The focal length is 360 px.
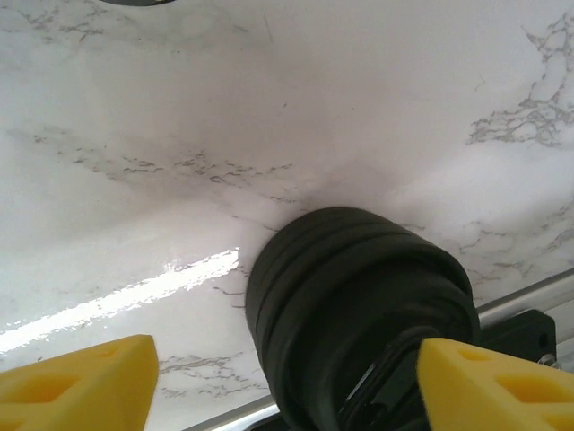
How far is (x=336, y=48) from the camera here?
5.97 inches

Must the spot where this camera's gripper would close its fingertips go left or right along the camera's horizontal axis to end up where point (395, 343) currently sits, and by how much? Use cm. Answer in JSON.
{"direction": "right", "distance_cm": 3.9}

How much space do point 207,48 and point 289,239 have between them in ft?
0.280

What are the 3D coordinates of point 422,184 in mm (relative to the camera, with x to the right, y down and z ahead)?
(68, -17, 178)

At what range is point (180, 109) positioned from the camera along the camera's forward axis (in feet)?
0.470

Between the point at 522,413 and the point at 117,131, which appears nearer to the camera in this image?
the point at 522,413

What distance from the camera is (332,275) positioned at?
5.36 inches

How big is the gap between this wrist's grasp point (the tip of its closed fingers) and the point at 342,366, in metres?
0.042

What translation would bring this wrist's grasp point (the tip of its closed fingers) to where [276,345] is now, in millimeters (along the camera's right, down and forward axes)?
(-5, 15, 47)

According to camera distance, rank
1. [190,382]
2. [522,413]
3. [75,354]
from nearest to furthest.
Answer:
[522,413] < [75,354] < [190,382]

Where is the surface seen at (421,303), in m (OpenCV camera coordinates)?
(0.050, 0.032, 0.132)

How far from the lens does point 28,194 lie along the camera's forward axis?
5.43 inches

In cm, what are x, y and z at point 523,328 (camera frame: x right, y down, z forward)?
(14.5, 6.7, 21.5)

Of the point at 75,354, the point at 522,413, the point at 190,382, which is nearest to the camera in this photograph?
the point at 522,413

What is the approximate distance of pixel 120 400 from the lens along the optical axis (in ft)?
0.249

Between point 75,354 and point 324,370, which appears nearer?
point 75,354

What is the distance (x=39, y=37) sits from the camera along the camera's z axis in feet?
0.414

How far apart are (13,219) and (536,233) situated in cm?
26.2

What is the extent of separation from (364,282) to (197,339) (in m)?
0.088

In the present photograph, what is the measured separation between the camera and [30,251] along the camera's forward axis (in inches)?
5.64

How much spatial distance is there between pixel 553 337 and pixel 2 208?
301 millimetres

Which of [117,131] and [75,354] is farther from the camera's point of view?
[117,131]

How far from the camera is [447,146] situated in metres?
0.176

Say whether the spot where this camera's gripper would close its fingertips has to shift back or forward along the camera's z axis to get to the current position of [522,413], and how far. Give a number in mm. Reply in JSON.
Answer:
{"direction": "back", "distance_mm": 36}

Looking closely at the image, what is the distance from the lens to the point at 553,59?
17.8 centimetres

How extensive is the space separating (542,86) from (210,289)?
0.196 meters

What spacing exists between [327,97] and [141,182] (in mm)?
88
